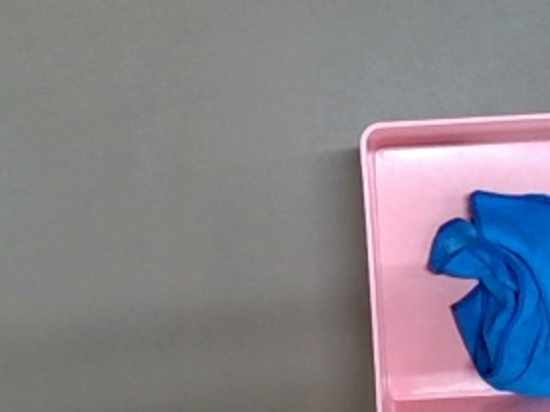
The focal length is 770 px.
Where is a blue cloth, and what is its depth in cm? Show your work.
Position in the image: (517, 240)
Endpoints: (498, 389), (506, 195)
Size in pixels = sqrt((506 - 498)**2 + (389 - 195)**2) = 194 px
Physical size ~ 16.1 cm
Distance = focal length * physical size / size in pixels = 770 * 16.1 / 194 = 63.9 cm
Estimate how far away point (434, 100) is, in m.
0.629
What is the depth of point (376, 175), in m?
0.639
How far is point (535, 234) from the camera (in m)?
0.608
